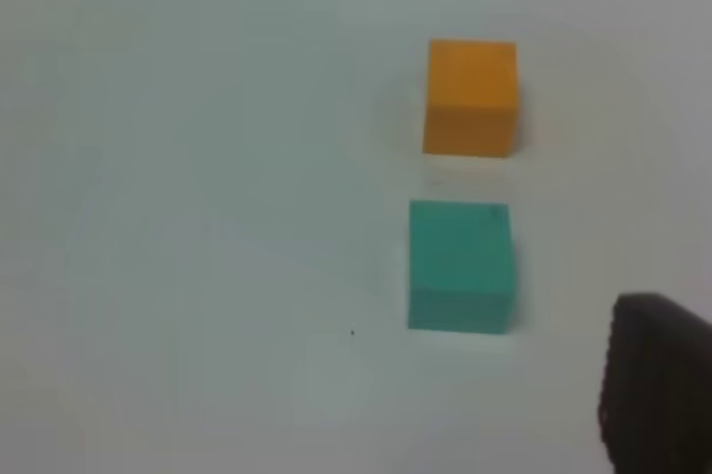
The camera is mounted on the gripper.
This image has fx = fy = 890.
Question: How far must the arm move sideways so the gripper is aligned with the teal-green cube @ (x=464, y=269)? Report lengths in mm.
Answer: Should be 90 millimeters to the right.

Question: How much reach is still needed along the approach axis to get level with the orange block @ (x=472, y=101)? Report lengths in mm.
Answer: 276 millimeters along the approach axis.

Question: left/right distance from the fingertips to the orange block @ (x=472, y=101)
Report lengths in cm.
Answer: Approximately 10.9 centimeters to the right.

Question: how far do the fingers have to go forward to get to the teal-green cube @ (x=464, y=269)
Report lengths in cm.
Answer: It's 20.4 centimeters.

